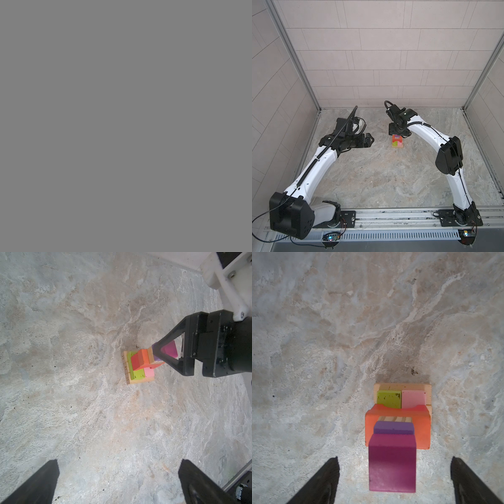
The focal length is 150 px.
how far away is the magenta cube at (392, 468) from the camera in this shot
Report lengths in centimeters. Answer: 9.8
Move the jaws to point at the magenta cube at (392, 468): how far each way in centimeters? Answer: 0.0 to the left and 0.4 down
